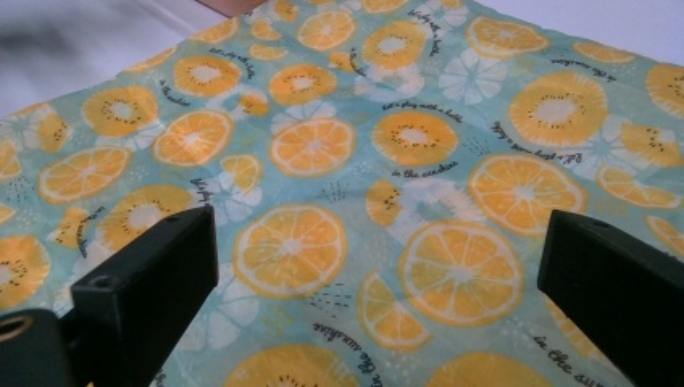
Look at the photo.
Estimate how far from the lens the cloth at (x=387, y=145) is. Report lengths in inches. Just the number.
8.0
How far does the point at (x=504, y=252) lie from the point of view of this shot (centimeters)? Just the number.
15.4
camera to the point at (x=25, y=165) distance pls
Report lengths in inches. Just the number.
8.3
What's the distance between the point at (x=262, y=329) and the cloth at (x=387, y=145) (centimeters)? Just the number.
11.8
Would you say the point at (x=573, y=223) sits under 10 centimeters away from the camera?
Yes.
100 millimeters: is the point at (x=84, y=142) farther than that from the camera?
Yes.
